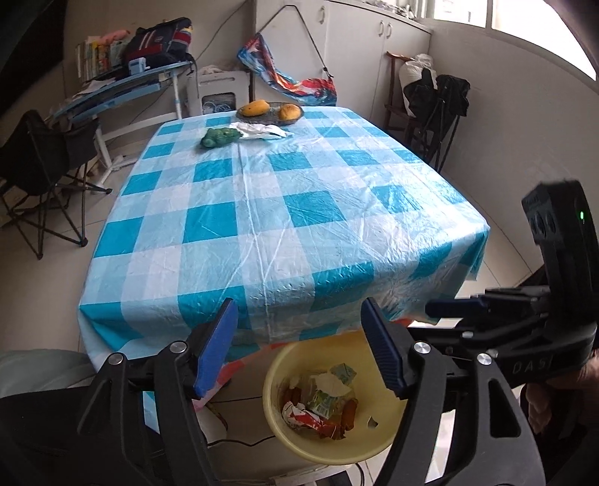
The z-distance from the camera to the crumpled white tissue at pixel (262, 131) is 37 cm.
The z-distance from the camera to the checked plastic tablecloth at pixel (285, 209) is 24 cm.
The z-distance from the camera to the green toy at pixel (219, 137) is 33 cm.
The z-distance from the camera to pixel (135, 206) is 23 cm.
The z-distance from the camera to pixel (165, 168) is 29 cm.
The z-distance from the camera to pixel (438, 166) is 126 cm.
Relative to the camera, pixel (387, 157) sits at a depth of 35 cm.
